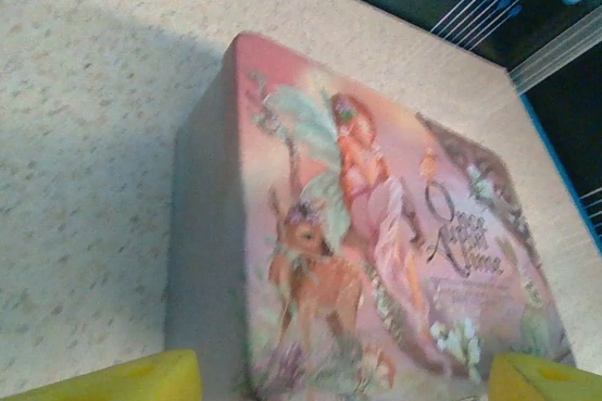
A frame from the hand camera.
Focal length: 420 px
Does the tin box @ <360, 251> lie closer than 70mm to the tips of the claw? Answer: no
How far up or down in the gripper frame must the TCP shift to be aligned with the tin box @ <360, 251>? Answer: 29mm down
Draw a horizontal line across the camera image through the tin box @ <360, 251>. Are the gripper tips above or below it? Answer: below
